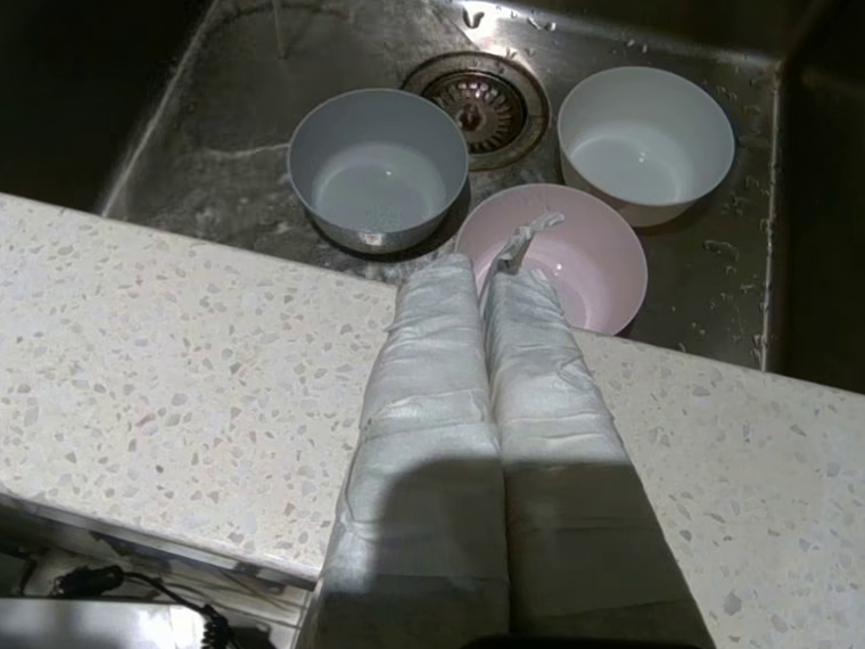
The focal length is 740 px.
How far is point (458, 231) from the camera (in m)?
0.509
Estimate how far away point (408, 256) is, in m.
0.501
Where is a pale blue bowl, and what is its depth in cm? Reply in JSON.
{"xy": [378, 169], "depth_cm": 52.8}
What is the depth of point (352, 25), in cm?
58.5
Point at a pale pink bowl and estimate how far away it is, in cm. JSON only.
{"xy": [573, 253], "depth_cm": 48.7}
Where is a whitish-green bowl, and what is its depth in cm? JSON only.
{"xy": [645, 145], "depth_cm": 53.7}
